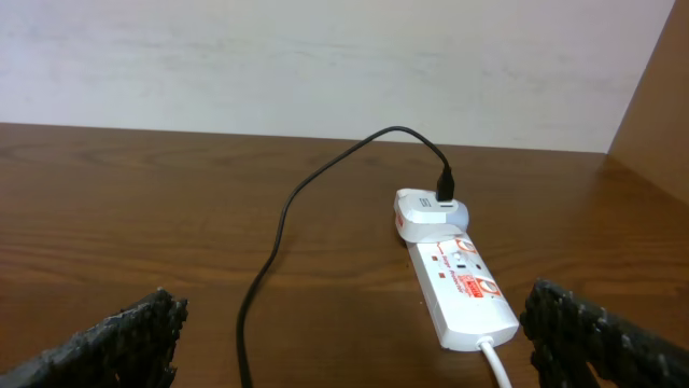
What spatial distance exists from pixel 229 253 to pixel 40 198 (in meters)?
0.26

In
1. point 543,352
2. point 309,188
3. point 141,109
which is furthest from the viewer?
point 141,109

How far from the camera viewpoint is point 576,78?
578 mm

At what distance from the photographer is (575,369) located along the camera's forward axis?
0.08 meters

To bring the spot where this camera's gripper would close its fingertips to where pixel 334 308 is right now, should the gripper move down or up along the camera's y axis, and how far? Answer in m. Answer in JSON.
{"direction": "down", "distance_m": 0.067}

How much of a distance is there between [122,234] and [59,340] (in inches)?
5.06

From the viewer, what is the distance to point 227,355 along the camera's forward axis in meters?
0.26

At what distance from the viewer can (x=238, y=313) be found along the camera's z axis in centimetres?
29.6

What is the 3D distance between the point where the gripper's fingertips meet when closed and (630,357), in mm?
62

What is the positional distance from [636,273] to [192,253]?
47.2 cm

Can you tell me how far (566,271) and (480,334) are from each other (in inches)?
6.60

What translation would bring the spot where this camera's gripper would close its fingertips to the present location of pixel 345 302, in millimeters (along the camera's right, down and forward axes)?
(4, 64, 219)

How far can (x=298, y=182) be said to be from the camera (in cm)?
48.7

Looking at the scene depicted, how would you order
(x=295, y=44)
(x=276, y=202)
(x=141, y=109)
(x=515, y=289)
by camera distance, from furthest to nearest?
(x=141, y=109), (x=295, y=44), (x=276, y=202), (x=515, y=289)

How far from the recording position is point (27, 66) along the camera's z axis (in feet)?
1.76

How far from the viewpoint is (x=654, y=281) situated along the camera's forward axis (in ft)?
1.19

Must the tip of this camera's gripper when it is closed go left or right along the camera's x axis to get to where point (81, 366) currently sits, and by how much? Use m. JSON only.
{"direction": "left", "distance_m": 0.047}

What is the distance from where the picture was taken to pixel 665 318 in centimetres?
32.3

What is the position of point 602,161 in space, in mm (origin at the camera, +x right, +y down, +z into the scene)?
(473, -57, 627)

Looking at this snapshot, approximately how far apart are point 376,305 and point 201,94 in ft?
1.48

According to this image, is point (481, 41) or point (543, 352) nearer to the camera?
point (543, 352)

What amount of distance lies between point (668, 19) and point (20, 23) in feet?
3.19

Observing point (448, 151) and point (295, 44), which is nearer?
point (295, 44)

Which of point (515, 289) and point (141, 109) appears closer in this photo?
point (515, 289)

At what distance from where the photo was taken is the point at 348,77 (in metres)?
0.56

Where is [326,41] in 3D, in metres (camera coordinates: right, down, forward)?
(-0.022, -0.232, 0.537)

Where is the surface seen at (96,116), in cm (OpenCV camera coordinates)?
(-41.2, -12.7, 58.3)
